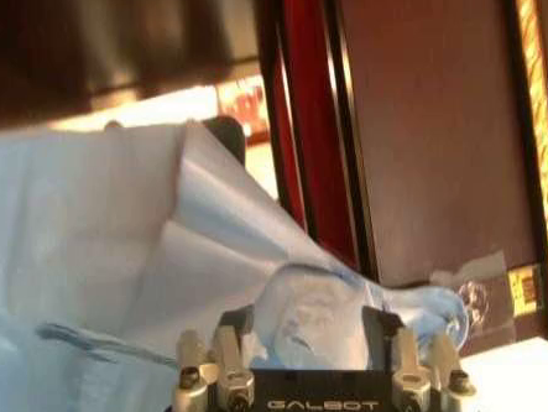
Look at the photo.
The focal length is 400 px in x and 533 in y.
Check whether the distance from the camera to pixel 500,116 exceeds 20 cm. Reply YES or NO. YES
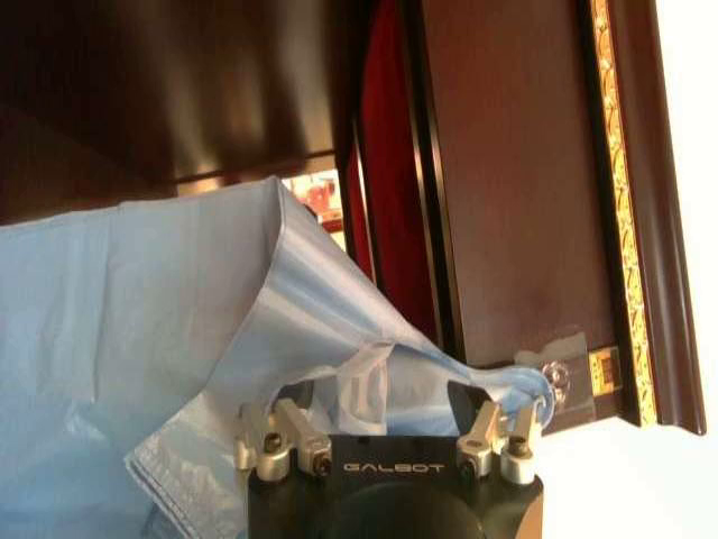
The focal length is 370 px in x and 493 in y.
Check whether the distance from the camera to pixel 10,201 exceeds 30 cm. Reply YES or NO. YES
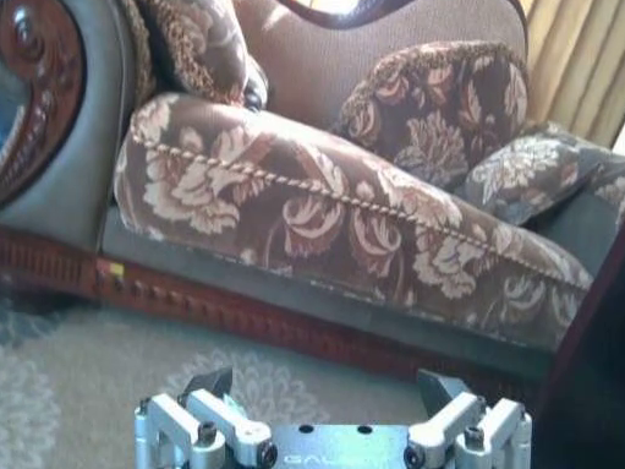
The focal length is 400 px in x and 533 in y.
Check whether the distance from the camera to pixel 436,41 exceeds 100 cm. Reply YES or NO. YES
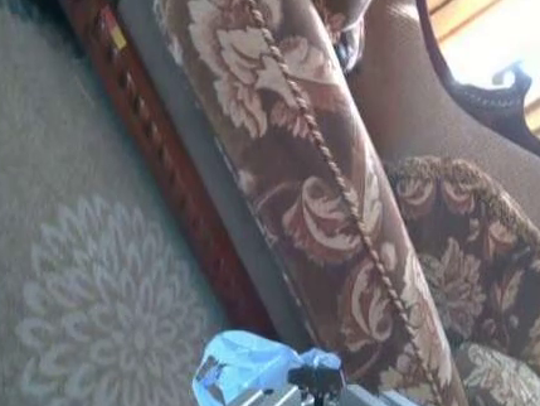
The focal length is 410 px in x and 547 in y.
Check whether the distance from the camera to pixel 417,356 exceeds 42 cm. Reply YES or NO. YES
